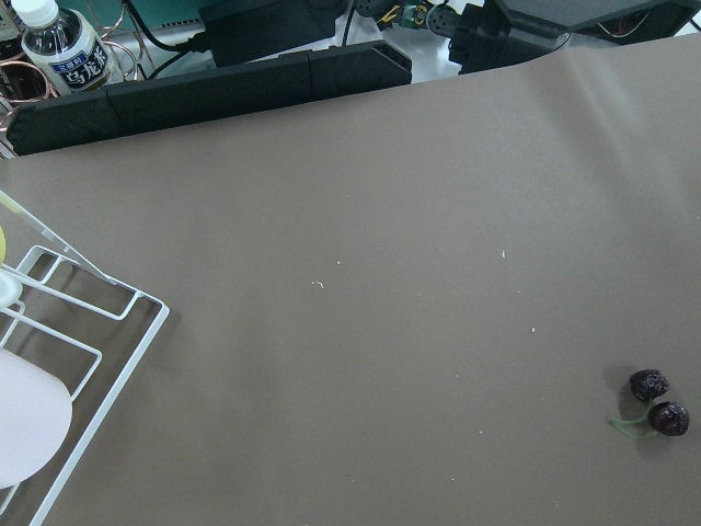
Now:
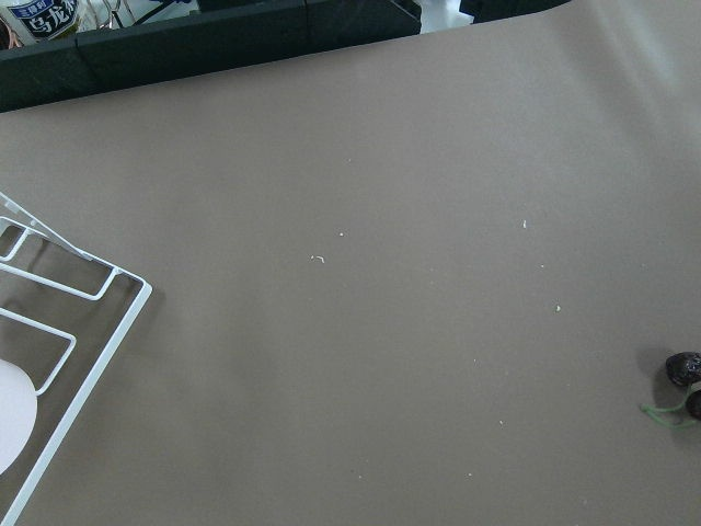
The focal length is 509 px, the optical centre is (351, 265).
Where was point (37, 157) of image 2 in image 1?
[69, 192]
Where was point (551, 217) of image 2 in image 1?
[527, 248]
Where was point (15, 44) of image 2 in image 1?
[52, 94]
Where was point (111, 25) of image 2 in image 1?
[135, 76]
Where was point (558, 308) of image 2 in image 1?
[532, 329]
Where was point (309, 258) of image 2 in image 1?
[310, 283]
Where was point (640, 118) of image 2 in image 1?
[608, 159]
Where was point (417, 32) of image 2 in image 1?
[408, 82]
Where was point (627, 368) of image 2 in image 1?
[595, 384]
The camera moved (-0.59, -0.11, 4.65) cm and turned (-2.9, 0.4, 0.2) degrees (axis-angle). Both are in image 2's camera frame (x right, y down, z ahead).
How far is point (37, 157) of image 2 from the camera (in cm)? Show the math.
Same point in image 1: (69, 192)
Lens distortion: small
Corrected for the turn = (69, 192) rotated by (2.9, -0.4, -0.2) degrees = (62, 166)
Parallax in x = 62 - 37 = 25 px
Pixels from centre = 62 - 351 = -289 px
Depth = (focal length · move right - pixels from centre · move ahead) / parallax = (509 · (-0.59) - (-289) · 4.65) / 25 = (-300.31 - (-1343.85)) / 25 = 1043.54 / 25 = 41.7 cm
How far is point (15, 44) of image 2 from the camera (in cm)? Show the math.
Same point in image 1: (52, 94)
Lens distortion: small
Corrected for the turn = (52, 94) rotated by (2.9, -0.4, -0.2) degrees = (41, 65)
Parallax in x = 41 - 15 = 26 px
Pixels from centre = 41 - 351 = -310 px
Depth = (focal length · move right - pixels from centre · move ahead) / parallax = (509 · (-0.59) - (-310) · 4.65) / 26 = (-300.31 - (-1441.5)) / 26 = 1141.19 / 26 = 43.9 cm
